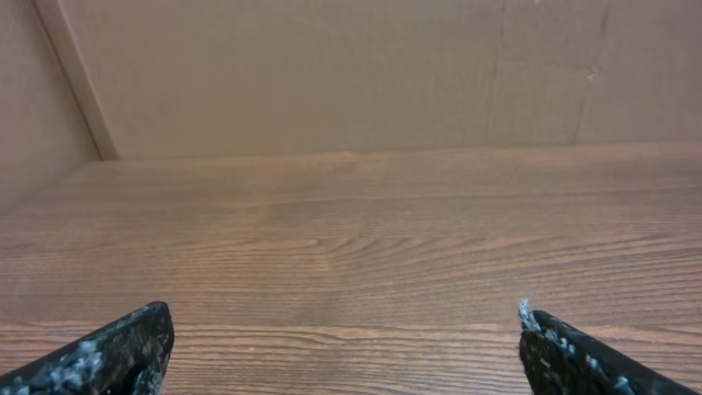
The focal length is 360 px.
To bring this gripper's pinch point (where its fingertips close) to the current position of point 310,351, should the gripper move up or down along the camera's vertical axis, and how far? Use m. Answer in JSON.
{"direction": "down", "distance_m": 0.089}

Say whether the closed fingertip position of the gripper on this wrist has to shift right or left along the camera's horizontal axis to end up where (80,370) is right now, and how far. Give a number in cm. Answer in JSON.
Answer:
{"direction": "left", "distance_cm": 4.8}

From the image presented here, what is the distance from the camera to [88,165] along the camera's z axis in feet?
2.175

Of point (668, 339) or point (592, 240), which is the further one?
point (592, 240)

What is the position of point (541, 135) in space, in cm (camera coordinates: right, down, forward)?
(31.6, -10.5, 59.2)

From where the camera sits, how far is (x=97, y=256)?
16.25 inches

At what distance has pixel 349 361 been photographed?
0.899 ft

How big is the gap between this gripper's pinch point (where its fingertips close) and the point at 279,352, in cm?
21.8

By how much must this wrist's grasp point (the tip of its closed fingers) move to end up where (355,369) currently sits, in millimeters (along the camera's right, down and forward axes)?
(4, 95, 173)

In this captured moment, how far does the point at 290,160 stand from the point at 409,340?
0.401 m

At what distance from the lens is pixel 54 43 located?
1.895ft

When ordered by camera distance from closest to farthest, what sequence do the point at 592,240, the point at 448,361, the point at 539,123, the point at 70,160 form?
the point at 448,361, the point at 592,240, the point at 539,123, the point at 70,160

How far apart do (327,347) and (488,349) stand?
12.6 centimetres

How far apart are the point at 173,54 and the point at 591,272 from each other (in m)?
0.640

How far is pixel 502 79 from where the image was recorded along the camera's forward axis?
554 mm

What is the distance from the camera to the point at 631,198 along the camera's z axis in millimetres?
438

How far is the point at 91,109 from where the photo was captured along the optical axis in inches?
24.77

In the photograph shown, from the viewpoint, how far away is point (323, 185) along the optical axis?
52.3 cm

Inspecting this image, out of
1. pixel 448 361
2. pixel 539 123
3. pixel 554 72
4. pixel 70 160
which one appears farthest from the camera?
pixel 70 160

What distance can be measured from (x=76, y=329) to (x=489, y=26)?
61.7cm

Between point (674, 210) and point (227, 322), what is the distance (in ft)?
1.650

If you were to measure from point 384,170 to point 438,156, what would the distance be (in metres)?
0.099

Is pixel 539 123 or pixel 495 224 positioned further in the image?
pixel 539 123

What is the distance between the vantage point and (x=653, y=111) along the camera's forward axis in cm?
56.2

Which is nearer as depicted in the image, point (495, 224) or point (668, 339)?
point (668, 339)

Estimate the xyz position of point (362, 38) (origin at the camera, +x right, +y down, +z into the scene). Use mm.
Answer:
(16, -241, 538)

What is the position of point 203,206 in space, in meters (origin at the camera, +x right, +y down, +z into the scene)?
(-0.208, 0.012, 0.497)
